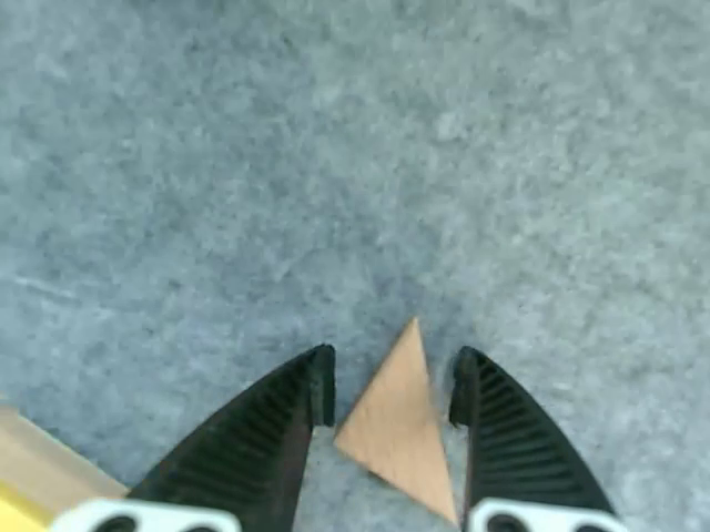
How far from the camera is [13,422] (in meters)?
0.119

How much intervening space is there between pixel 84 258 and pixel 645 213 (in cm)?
13.6

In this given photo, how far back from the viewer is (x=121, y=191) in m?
0.122

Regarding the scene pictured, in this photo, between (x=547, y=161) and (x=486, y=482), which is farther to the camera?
(x=547, y=161)

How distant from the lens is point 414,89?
12.0 cm

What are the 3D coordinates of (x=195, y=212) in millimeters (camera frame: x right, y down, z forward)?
(-41, -13, 122)

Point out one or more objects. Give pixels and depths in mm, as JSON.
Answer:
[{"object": "tan triangle", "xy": [398, 433], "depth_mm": 120}]

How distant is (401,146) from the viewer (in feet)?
0.396

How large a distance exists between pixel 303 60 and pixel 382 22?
21 millimetres

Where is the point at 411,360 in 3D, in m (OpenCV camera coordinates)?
(0.011, 0.023, 0.120)

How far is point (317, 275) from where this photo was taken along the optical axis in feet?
0.399

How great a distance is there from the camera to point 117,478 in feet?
0.403

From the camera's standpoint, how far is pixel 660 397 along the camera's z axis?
0.121m

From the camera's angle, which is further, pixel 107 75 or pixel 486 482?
pixel 107 75

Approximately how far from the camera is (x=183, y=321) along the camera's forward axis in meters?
0.122

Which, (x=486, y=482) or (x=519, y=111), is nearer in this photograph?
(x=486, y=482)

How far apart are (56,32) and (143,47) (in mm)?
22

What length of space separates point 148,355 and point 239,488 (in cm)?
5.4
